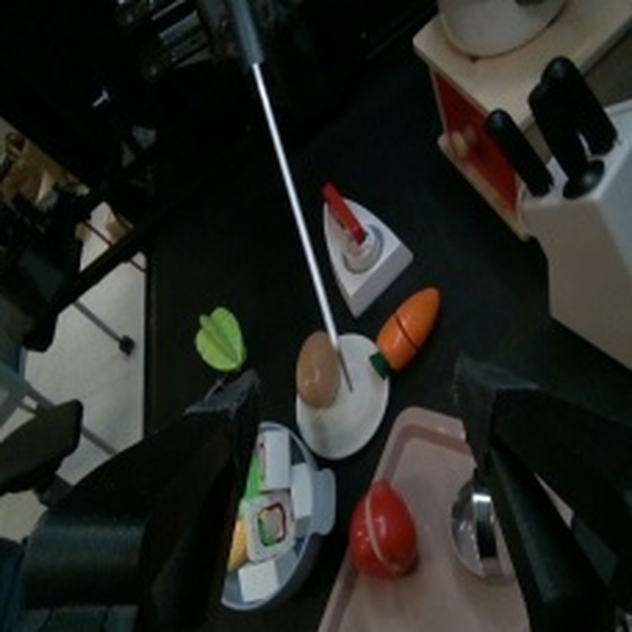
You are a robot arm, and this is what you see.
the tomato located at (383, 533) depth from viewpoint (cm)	32.2
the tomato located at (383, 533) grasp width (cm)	4.8
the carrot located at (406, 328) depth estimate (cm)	40.1
